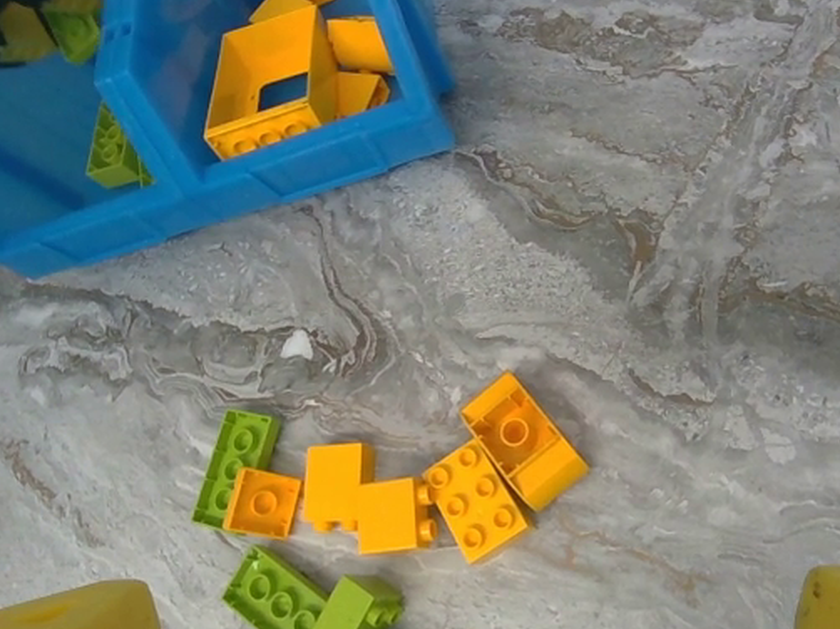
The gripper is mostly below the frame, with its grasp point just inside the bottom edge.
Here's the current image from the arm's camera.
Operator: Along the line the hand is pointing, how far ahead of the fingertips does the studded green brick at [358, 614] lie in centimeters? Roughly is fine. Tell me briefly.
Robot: Roughly 14 cm.
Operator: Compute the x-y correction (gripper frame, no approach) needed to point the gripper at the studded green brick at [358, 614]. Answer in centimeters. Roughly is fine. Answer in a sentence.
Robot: Move the gripper 5 cm to the left and 15 cm down.
